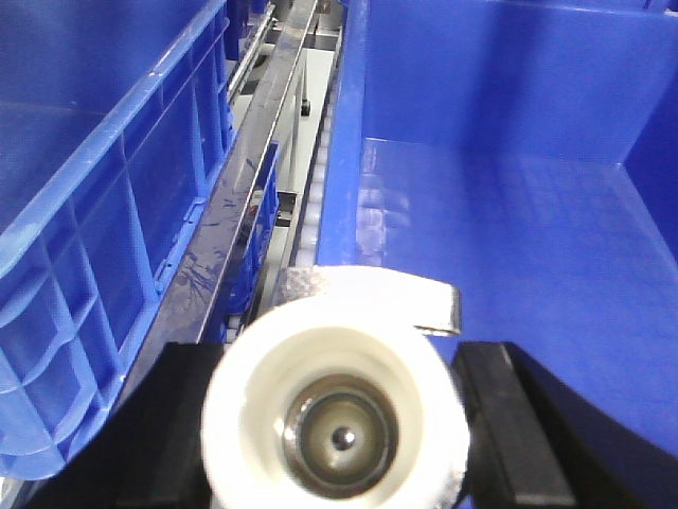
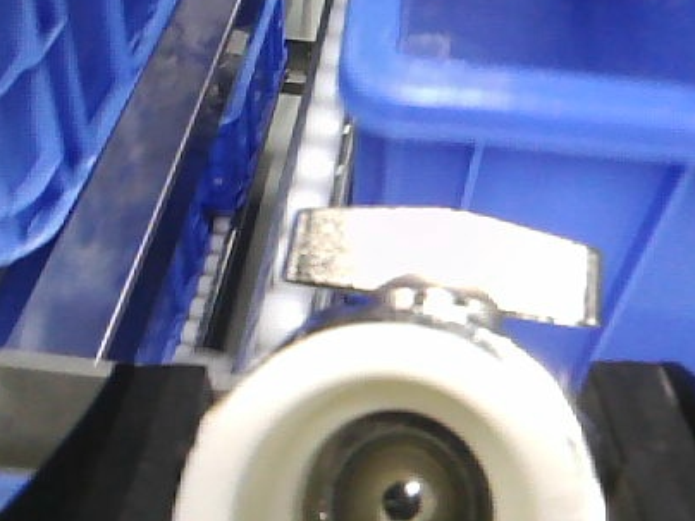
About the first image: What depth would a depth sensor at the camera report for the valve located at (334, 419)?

3.8 in.

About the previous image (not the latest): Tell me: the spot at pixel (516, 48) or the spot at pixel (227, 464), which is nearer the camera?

The spot at pixel (227, 464).

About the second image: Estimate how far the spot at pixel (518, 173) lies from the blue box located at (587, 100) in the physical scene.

1.2 in.

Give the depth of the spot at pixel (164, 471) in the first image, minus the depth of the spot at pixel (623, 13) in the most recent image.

-18.4 in.

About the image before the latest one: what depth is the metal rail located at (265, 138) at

21.1 in.

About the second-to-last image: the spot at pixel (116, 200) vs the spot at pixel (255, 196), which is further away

The spot at pixel (255, 196).

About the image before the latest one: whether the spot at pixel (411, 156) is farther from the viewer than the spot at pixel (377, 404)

Yes.

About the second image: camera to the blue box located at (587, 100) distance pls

9.2 in.

